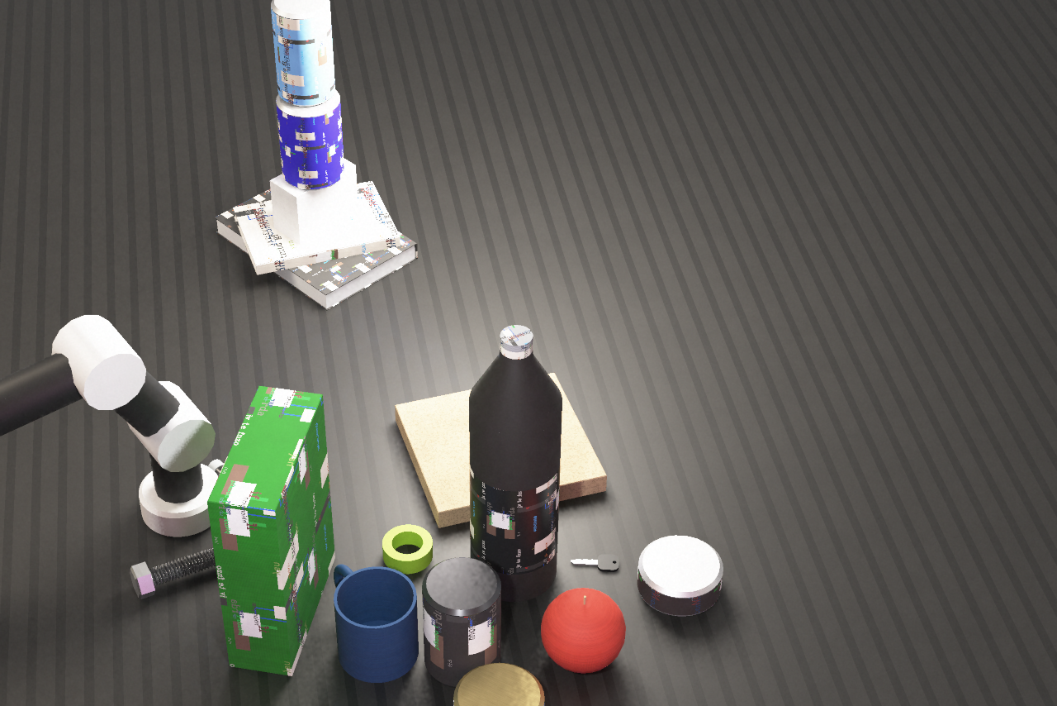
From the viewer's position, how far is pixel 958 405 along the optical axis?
83.11 inches

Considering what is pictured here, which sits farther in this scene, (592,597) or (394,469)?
(394,469)

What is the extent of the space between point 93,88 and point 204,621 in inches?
39.60

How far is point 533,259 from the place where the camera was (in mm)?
2305

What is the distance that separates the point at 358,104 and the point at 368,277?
0.399 m

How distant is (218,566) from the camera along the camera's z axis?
5.631ft

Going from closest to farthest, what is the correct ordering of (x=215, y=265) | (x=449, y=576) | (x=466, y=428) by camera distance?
(x=449, y=576)
(x=466, y=428)
(x=215, y=265)

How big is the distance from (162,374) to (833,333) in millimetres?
781

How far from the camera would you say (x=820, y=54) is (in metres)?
2.679

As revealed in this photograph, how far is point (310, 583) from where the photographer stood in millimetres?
1823

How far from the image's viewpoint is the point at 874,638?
1.847 metres

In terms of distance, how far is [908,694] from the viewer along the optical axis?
5.889ft

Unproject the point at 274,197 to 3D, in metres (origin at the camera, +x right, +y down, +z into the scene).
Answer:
(-0.304, -0.186, 2.244)

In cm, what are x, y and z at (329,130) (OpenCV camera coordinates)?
(-23.0, -25.8, 217.0)

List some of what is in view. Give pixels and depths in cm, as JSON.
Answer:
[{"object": "can", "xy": [680, 575], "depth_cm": 186.0}, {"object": "bolt", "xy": [168, 571], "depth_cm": 187.3}]

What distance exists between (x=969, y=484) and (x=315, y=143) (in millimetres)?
832

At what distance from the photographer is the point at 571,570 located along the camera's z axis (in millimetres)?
1910

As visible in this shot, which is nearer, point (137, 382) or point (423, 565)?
point (137, 382)
